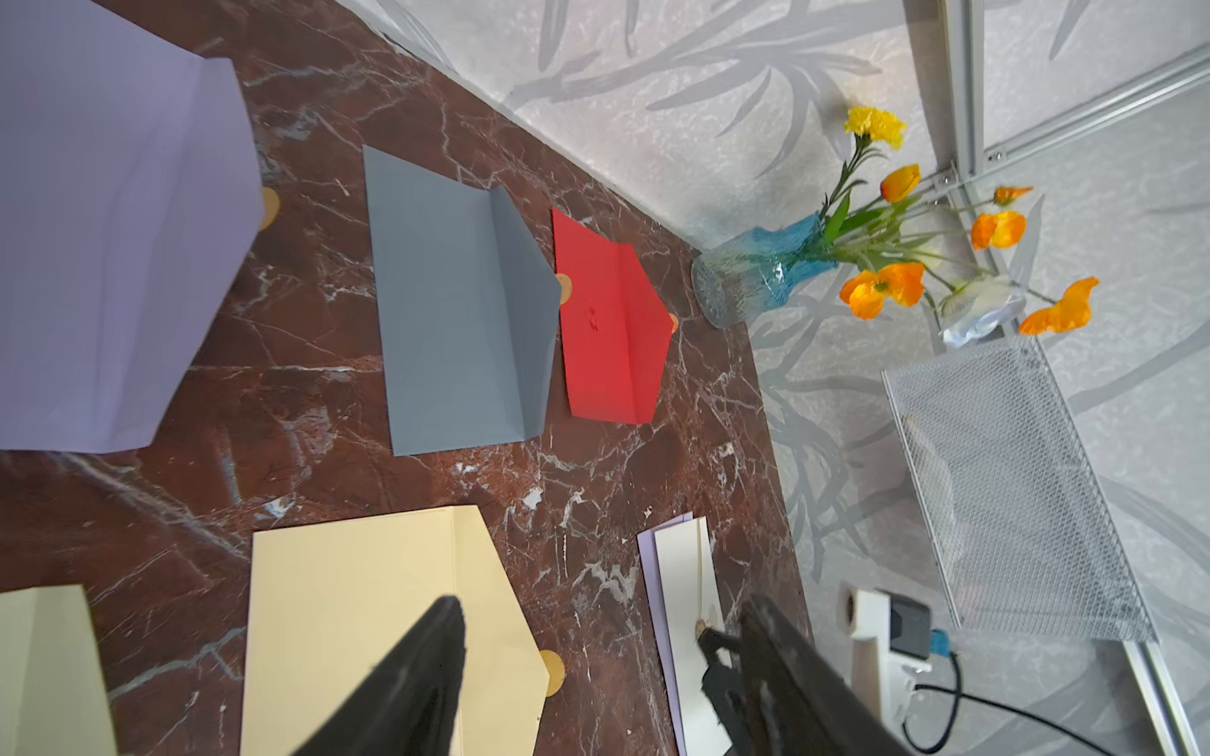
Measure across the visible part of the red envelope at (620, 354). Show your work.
Actual span ≈ 21.8 cm
Edge pixels: (611, 242), (626, 423)
Span in the image = √((626 - 611)² + (423 - 242)²) = 182 px
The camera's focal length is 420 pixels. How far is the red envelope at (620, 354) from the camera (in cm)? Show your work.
Distance from the camera = focal length · actual span / span in the image = 420 · 21.8 / 182 = 50.3 cm
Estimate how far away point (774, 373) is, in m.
0.88
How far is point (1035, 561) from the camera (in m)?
0.59
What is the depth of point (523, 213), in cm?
43.4
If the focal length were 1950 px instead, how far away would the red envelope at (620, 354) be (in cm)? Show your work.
Distance from the camera = focal length · actual span / span in the image = 1950 · 21.8 / 182 = 233.6 cm
